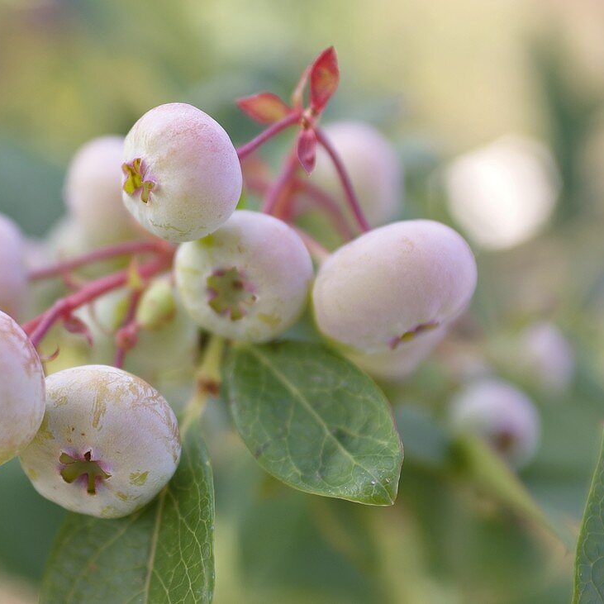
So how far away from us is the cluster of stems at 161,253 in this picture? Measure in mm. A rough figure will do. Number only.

93

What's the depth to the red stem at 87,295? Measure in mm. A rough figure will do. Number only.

88

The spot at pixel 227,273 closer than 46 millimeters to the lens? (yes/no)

No

